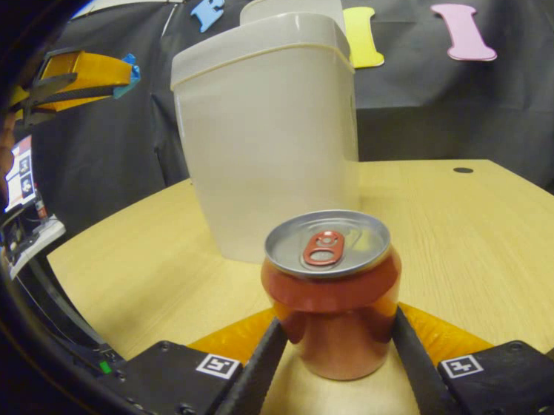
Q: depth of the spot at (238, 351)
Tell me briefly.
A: Measured from the camera, the spot at (238, 351) is 3.5 in away.
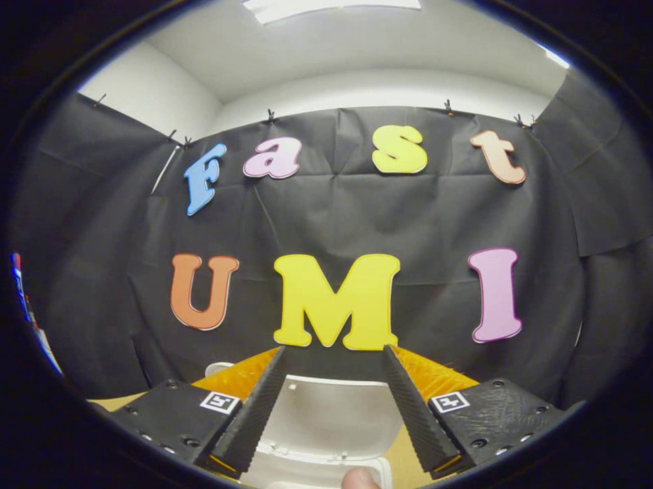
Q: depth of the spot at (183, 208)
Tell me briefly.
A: Measured from the camera, the spot at (183, 208) is 29.8 in away.
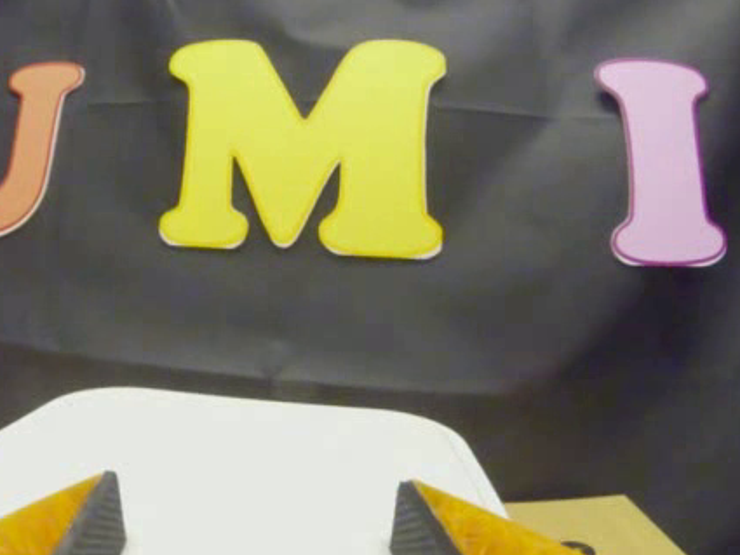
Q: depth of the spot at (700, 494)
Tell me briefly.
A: Measured from the camera, the spot at (700, 494) is 25.8 in away.
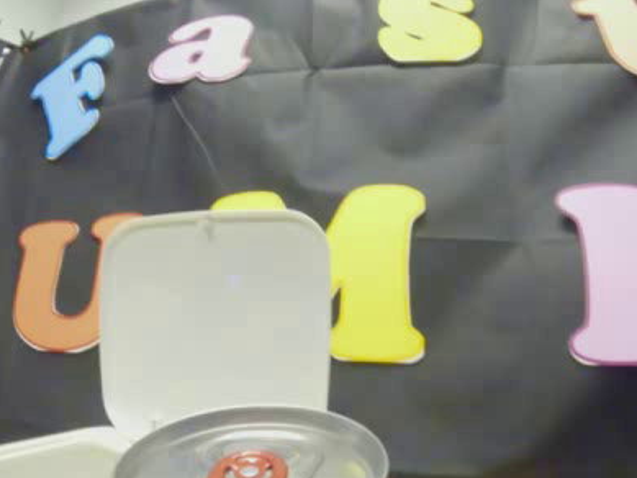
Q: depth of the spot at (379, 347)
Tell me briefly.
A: Measured from the camera, the spot at (379, 347) is 28.6 in away.
